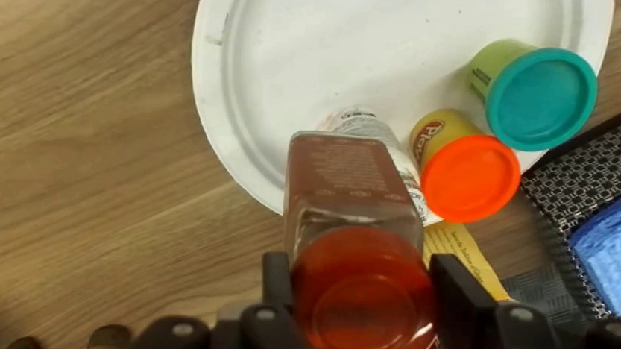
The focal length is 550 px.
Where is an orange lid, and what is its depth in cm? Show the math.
Location: (473, 169)
Endpoints: (426, 198), (516, 157)
Size in pixels = sqrt((516 - 426)**2 + (198 - 157)**2) = 99 px
True size ~ 5.0 cm
Distance from the camera = focal length * true size / size in pixels = 550 * 5.0 / 99 = 27.8 cm
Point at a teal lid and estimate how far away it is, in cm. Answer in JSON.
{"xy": [543, 95], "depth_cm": 26.9}
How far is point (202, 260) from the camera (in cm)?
38.0
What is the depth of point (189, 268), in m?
0.384
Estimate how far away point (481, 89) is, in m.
0.290
